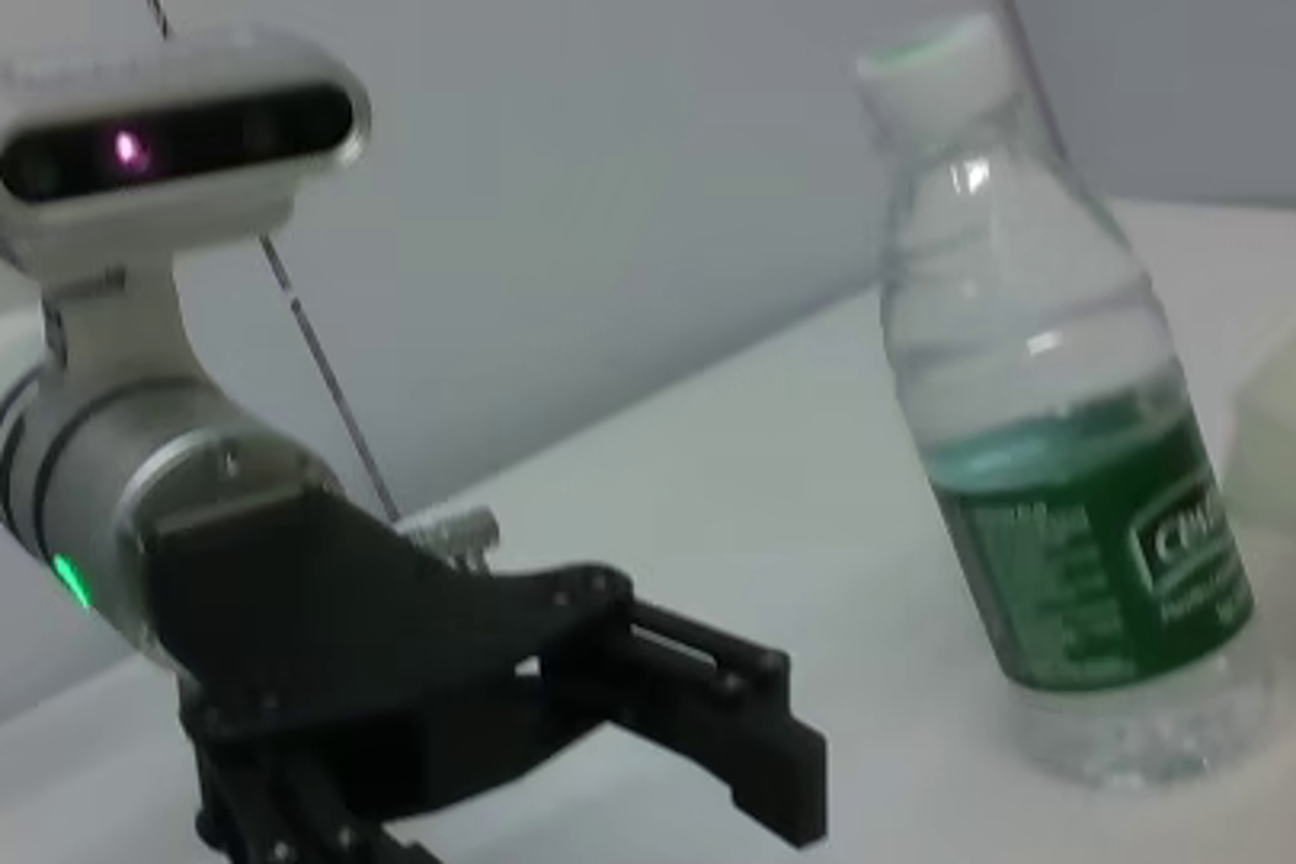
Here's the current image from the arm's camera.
approx. length of the bottle cap at 952,75: 3.0 cm
true width of the bottle cap at 952,75: 2.0 cm
